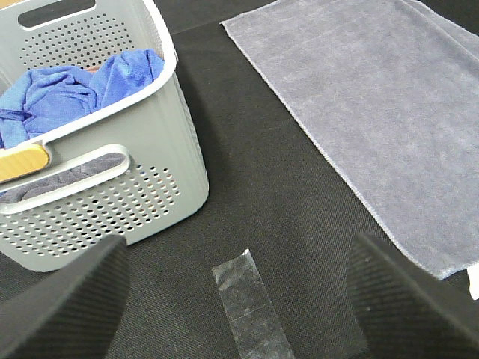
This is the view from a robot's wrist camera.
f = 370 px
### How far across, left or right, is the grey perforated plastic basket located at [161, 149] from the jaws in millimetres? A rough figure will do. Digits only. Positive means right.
-68

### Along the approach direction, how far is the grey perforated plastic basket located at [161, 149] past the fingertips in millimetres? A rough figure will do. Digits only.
224

